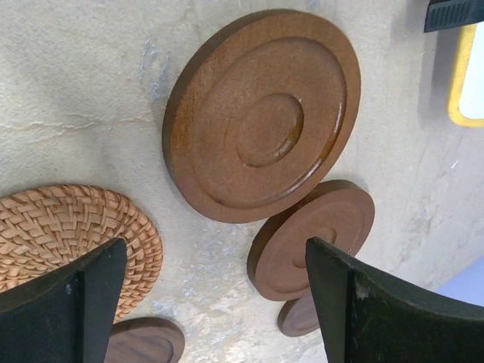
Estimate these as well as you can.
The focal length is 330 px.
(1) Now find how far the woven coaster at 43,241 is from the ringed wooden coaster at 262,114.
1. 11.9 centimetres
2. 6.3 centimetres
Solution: 1
